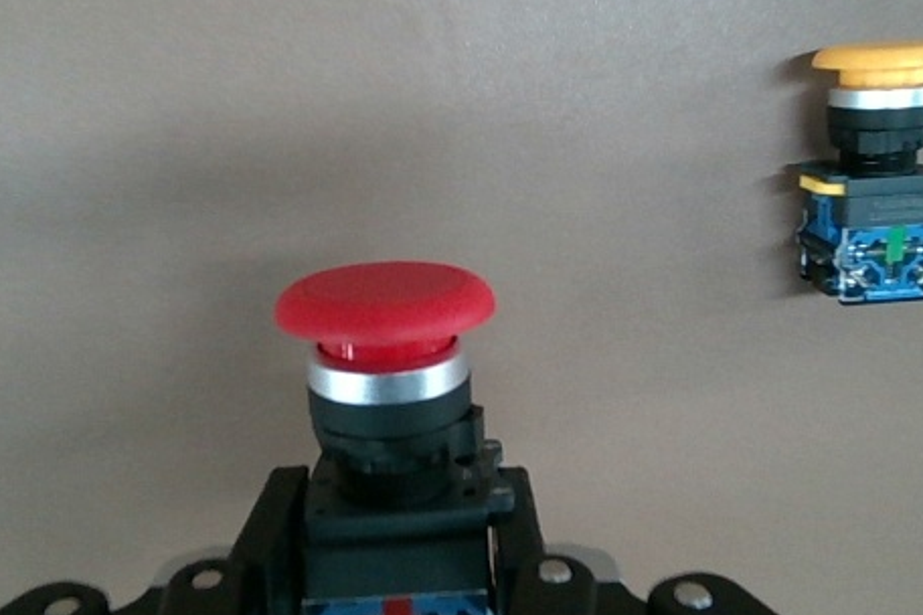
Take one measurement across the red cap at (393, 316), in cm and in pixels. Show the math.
True span ~ 3.6 cm
Opposite edges: (276, 316), (488, 316)
Span in pixels = 488 - 276 = 212 px
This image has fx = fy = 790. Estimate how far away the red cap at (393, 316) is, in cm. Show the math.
Distance from the camera = focal length * true span / span in pixels = 790 * 3.6 / 212 = 13.4 cm
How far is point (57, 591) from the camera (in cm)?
10.9
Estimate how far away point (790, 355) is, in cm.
26.7
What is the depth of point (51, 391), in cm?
26.2
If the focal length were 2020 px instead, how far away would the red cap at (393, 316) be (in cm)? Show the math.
Distance from the camera = focal length * true span / span in pixels = 2020 * 3.6 / 212 = 34.3 cm
